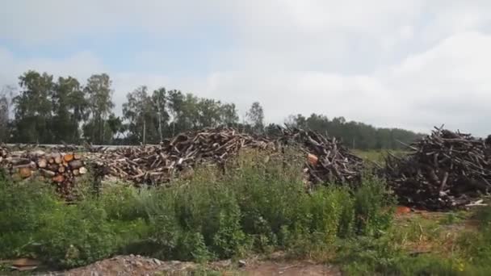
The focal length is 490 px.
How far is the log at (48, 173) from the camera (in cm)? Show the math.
Endpoints: (39, 169), (55, 174)
Actual size ≈ 39.6 cm
Size in the image = √((55 - 39)² + (174 - 169)²) = 17 px
Depth = focal length × actual size / size in the image = 490 × 39.6 / 17 = 1141.4 cm
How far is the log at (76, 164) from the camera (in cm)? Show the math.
Endpoints: (69, 165), (82, 161)
Actual size ≈ 35.0 cm
Size in the image = √((82 - 69)² + (165 - 161)²) = 14 px
Depth = focal length × actual size / size in the image = 490 × 35.0 / 14 = 1225.0 cm
